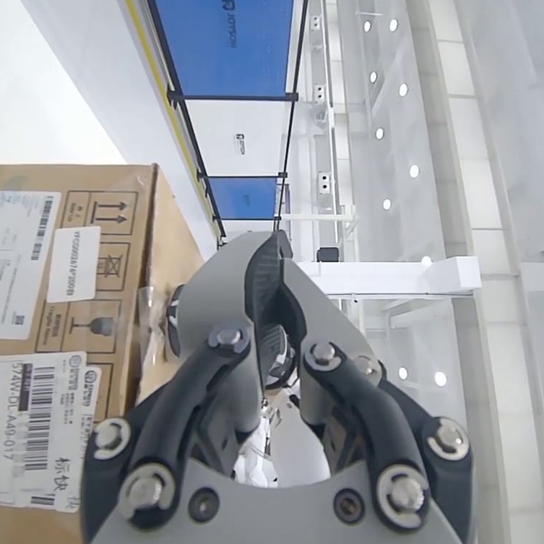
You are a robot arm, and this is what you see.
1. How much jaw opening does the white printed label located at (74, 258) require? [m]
Just about 0.029 metres.
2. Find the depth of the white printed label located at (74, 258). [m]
Roughly 0.211 metres.
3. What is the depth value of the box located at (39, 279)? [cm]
The depth is 20.6 centimetres.
